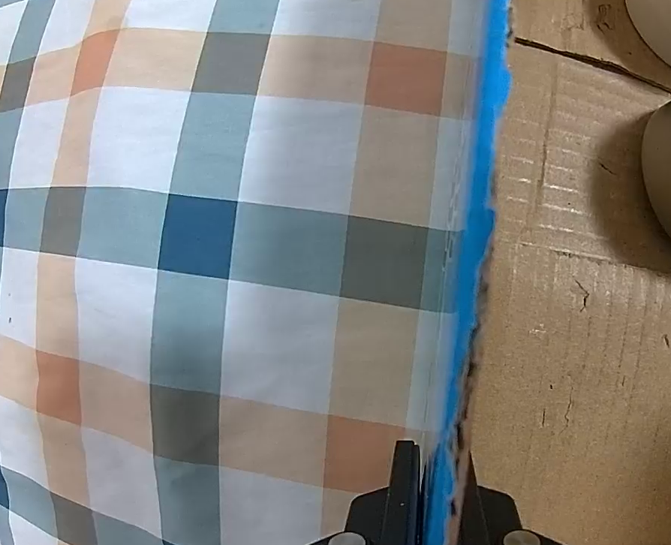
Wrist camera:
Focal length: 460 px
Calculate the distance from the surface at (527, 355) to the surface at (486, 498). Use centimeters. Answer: Around 7.9 cm.
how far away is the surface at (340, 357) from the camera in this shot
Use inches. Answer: The surface at (340, 357) sits about 6.6 in away.
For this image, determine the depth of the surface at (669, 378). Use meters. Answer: It's roughly 0.140 m from the lens.
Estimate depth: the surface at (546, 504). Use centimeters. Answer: About 14.6 cm.
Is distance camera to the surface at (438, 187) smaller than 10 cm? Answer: Nope
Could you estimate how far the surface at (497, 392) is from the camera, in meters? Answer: Roughly 0.151 m from the viewpoint.
